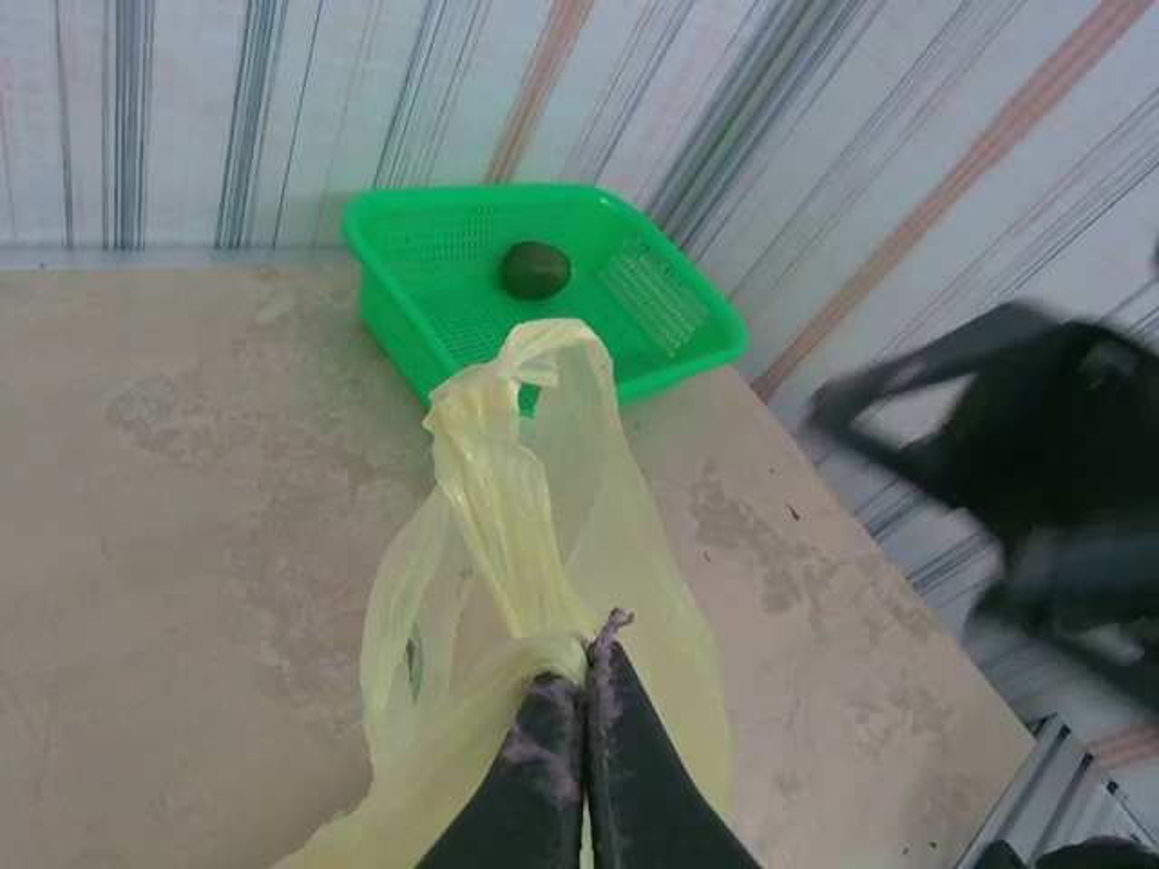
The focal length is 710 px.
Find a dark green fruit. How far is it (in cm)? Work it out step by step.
Pixel: (536, 270)
Edge pixels: (500, 270), (571, 270)
Size in the image = 571 - 500 = 71 px
Physical size ~ 7.3 cm
Depth = focal length * physical size / size in the image = 710 * 7.3 / 71 = 73.0 cm
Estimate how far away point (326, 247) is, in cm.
69.4
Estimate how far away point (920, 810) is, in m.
0.567
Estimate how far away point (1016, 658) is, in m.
0.744
